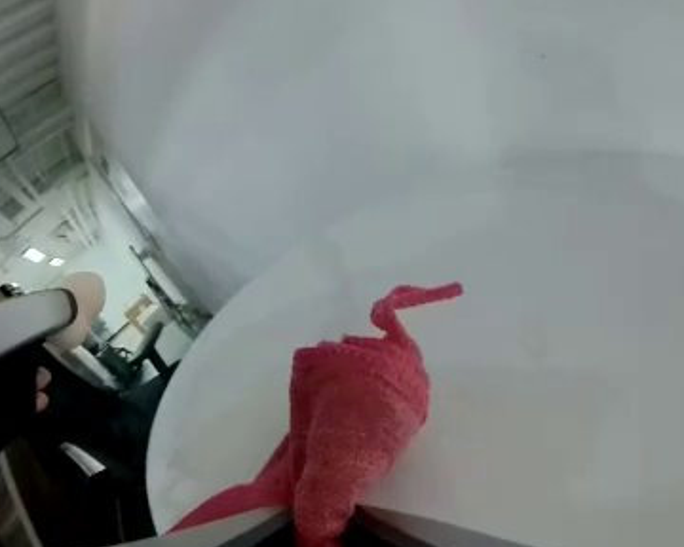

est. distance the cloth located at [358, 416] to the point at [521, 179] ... 0.375 m
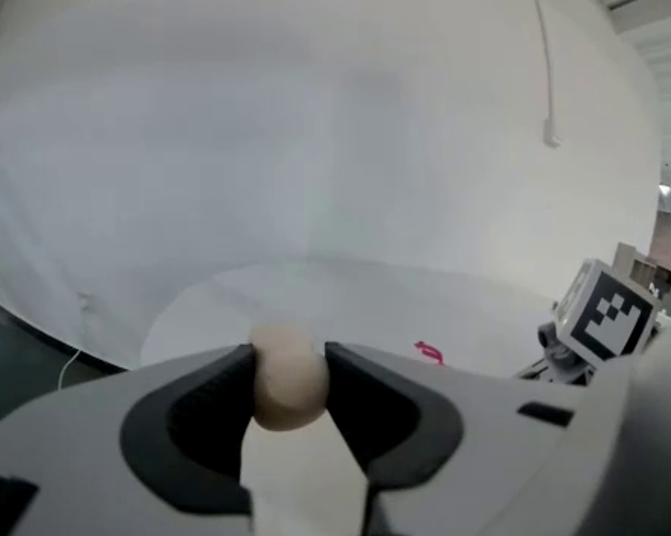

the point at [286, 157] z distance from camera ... 0.551 m
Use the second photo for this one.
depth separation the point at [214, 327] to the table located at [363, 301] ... 0.171 m
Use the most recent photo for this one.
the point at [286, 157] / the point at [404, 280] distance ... 0.453 m
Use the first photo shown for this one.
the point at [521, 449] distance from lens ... 0.092 m
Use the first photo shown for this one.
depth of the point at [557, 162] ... 0.363 m
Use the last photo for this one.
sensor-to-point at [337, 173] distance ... 0.592 m
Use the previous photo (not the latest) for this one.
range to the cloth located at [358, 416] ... 0.091 m
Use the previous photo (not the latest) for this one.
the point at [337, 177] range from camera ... 0.715 m
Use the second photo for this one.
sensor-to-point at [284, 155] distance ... 0.549 m
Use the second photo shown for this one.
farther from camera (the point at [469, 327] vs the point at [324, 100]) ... the point at [324, 100]
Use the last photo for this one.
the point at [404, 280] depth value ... 0.613 m
